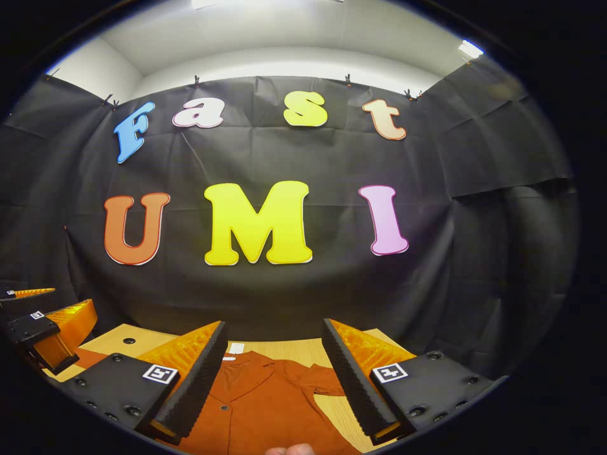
**I'm wondering how far the point at (361, 230) is from the point at (350, 95). Report lengths in cm.**
Roughly 80.2cm

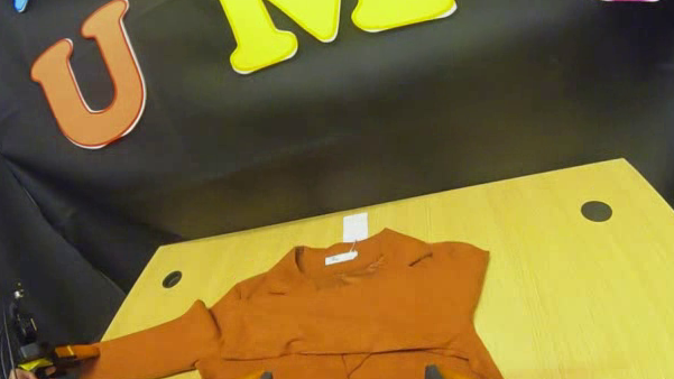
**I'm wondering how far the point at (518, 268) is from the point at (82, 319). Report lengths in cm.**
Roughly 109.0cm

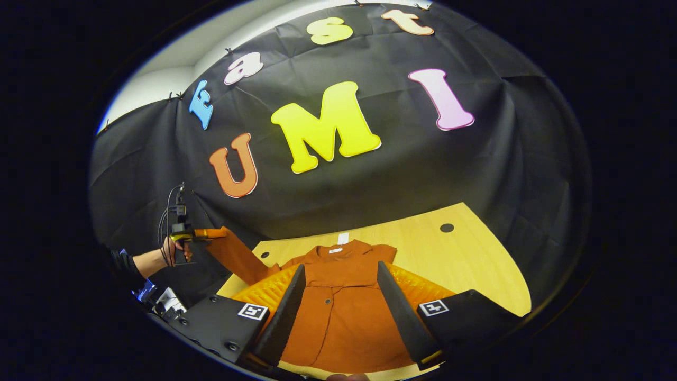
**I'm wondering how far the point at (318, 250) is from the point at (361, 314). Report lengths in cm.**
Roughly 38.5cm

